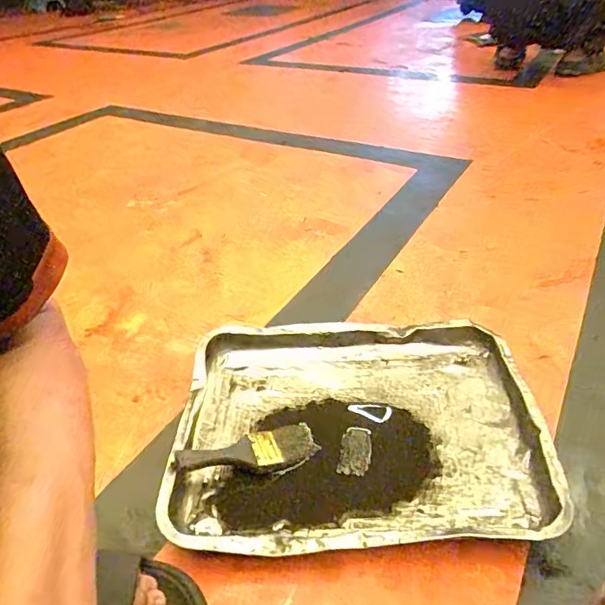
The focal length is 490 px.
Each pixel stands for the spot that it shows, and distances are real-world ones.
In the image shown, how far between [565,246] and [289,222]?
1.672 feet

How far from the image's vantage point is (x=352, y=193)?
42.19 inches

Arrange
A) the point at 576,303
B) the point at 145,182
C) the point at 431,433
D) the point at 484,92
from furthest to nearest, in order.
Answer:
the point at 484,92 → the point at 145,182 → the point at 576,303 → the point at 431,433

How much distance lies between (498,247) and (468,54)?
1.822m

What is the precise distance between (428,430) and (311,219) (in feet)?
1.821

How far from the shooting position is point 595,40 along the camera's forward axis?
184.2cm

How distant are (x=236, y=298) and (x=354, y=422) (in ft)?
1.032

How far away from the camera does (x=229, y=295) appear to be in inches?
31.75

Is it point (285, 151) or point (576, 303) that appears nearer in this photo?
point (576, 303)

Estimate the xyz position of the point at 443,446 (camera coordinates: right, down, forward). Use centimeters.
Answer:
(15.5, 15.9, 53.8)

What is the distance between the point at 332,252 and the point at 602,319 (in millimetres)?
437

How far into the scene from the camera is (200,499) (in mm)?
508

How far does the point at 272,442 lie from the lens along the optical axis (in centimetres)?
53.9

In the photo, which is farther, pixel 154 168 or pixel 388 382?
pixel 154 168

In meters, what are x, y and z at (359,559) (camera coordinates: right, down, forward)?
(0.052, 0.236, 0.448)

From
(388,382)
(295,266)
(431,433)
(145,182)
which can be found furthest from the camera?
(145,182)

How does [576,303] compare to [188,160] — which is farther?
[188,160]

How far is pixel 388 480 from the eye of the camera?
0.519 meters

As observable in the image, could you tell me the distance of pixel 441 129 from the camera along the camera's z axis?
1375 millimetres

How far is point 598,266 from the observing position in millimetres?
833

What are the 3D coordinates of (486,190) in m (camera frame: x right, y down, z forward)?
(0.396, -0.240, 1.050)

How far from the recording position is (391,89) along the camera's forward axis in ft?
5.633

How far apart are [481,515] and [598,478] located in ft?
0.509
